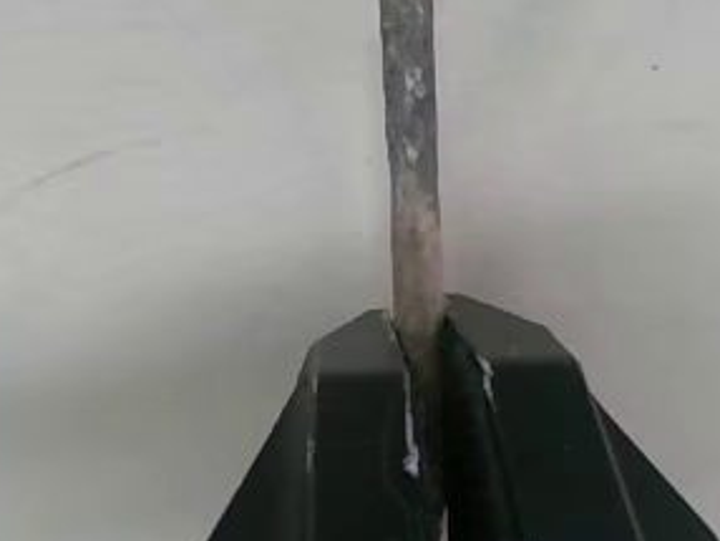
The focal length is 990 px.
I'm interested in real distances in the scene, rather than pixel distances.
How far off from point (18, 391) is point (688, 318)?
7.0cm

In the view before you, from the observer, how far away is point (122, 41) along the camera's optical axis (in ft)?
0.336

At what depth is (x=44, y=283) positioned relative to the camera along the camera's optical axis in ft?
0.334

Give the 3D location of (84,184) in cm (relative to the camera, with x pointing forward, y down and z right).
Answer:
(10.2, -0.9, -2.9)

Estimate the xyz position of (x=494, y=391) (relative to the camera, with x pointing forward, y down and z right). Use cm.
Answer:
(7.5, 0.9, 1.0)

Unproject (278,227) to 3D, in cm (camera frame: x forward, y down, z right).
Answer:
(10.2, -0.4, -0.9)

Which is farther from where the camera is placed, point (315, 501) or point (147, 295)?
point (147, 295)

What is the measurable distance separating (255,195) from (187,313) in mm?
14

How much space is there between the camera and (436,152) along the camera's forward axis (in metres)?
0.099

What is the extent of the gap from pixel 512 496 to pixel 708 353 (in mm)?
47

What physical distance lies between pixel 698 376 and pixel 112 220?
6.3 cm

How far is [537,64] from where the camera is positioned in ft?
0.335

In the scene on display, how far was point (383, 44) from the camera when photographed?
0.327 feet

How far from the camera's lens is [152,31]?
102 millimetres

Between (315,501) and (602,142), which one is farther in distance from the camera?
(602,142)

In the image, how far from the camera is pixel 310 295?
102 mm

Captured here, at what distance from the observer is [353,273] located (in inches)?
4.01

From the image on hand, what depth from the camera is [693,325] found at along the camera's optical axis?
105 millimetres

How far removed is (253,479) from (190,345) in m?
0.031
